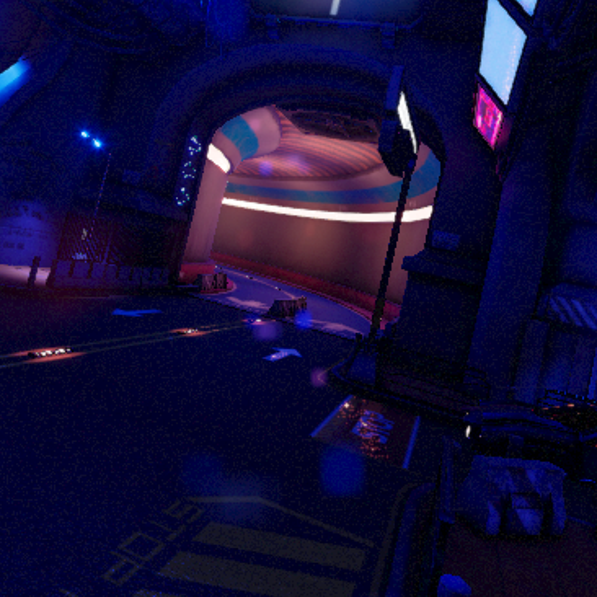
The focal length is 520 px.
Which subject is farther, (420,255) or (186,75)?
(186,75)

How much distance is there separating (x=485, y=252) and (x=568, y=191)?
3593mm

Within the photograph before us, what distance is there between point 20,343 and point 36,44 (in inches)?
587

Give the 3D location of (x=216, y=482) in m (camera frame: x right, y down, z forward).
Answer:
(-1.15, 2.47, 7.53)

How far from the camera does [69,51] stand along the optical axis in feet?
67.7

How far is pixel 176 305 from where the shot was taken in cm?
2257

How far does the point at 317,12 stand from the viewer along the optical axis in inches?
801

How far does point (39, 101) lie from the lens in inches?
803

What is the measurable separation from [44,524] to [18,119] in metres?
19.0

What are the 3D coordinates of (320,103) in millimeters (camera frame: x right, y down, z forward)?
(1140, -10285, 26283)

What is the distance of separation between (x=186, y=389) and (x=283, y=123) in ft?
84.9

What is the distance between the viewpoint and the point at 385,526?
7529 mm

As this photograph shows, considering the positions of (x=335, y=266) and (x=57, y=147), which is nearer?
(x=57, y=147)

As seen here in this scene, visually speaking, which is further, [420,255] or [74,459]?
[420,255]

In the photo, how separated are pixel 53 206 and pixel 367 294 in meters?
27.7

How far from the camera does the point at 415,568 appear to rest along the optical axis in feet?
20.6

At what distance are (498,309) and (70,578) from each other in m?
14.5

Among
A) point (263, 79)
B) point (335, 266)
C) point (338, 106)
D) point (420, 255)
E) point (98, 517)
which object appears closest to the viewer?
point (98, 517)

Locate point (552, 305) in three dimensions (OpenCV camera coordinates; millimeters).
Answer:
(7985, 118, 16908)

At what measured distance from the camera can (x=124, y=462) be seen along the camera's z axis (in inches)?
292

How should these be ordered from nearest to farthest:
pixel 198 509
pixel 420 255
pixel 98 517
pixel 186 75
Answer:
pixel 98 517, pixel 198 509, pixel 420 255, pixel 186 75

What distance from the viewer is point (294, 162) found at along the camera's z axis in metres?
49.8

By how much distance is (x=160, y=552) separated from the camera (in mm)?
5708
